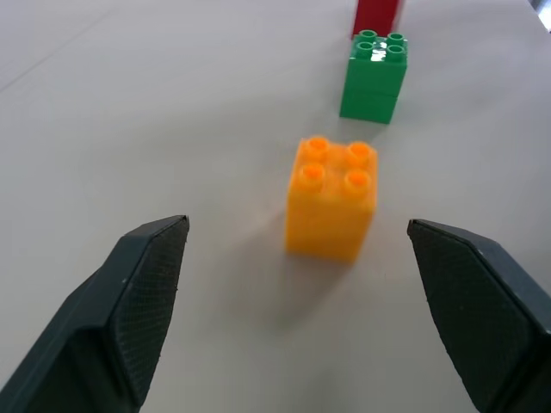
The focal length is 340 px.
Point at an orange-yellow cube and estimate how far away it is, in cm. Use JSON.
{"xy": [331, 198], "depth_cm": 13.1}
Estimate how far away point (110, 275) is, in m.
0.064
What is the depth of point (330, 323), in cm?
13.4
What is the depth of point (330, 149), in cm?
14.6
